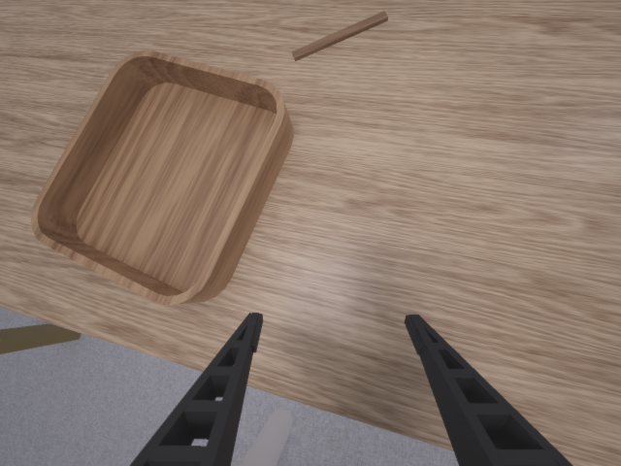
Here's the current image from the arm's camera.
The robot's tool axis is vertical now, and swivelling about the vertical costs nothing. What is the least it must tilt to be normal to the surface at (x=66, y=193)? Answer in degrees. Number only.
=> 90
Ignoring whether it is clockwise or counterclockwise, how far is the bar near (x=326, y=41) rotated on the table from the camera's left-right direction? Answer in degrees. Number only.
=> 20
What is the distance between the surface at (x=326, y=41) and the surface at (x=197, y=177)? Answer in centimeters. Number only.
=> 18.5
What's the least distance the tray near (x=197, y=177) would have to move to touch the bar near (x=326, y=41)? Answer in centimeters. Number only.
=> 5.5
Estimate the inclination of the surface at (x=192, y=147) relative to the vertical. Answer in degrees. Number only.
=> 90
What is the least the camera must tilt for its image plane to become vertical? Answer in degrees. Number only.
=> 75
